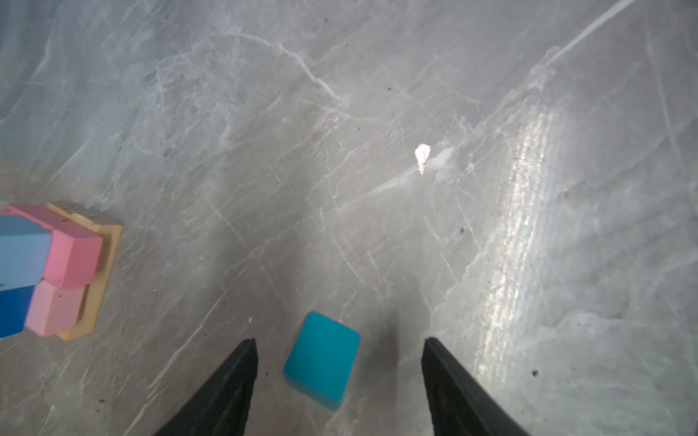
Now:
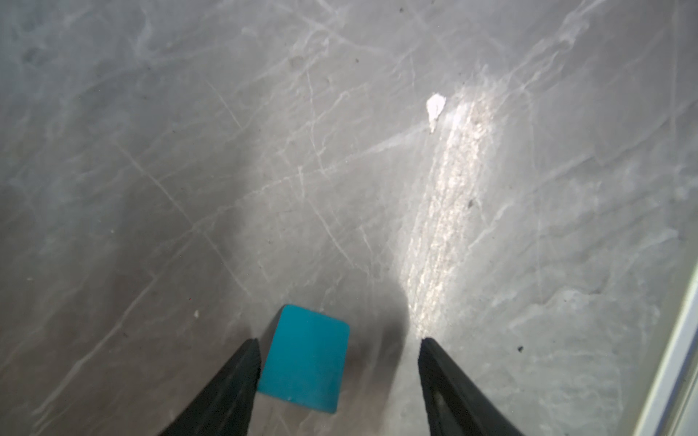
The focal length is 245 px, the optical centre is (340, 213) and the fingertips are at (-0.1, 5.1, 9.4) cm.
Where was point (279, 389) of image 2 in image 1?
[300, 384]
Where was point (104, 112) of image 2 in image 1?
[202, 181]
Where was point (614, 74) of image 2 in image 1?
[592, 107]
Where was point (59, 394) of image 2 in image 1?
[164, 374]
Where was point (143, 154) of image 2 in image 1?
[222, 206]
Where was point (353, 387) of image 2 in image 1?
[370, 394]
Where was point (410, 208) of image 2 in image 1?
[409, 235]
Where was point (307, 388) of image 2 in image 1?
[321, 385]
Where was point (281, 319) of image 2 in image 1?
[306, 324]
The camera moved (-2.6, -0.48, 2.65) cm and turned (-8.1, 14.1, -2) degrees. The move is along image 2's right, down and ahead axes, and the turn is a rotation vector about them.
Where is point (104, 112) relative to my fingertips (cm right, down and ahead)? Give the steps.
Same point in image 1: (202, 181)
Lens distortion: small, but non-square pixels can throw off triangulation
Estimated depth ≈ 9.6 cm
Right of the camera ≈ -9.2 cm
Down from the camera ≈ -3.7 cm
Offset = (right, down, depth) - fingertips = (-9.2, -3.7, 9.6) - (-0.1, 5.1, 9.4) = (-9.1, -8.8, 0.2) cm
Between the fingers? no
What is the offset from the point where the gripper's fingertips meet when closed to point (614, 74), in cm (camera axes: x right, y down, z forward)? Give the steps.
Same point in image 1: (592, 107)
Lens distortion: small
Without the rotation = (592, 107) rotated by (8.1, -14.1, 2) degrees = (505, 95)
Disparity in x = 505 - 614 = -109 px
Pixels from centre = 505 - 340 = 165 px
Depth = (focal length * move right - pixels from centre * move ahead) / disparity = (245 * (-2.6) - 165 * 2.65) / (-109) = (-637 - 437.25) / (-109) = -1074.25 / (-109) = 9.9 cm
Right of the camera ≈ 11.2 cm
Down from the camera ≈ -5.2 cm
Offset = (right, down, depth) - fingertips = (11.2, -5.2, 9.9) - (-0.1, 5.1, 9.4) = (11.3, -10.3, 0.5) cm
Between the fingers? no
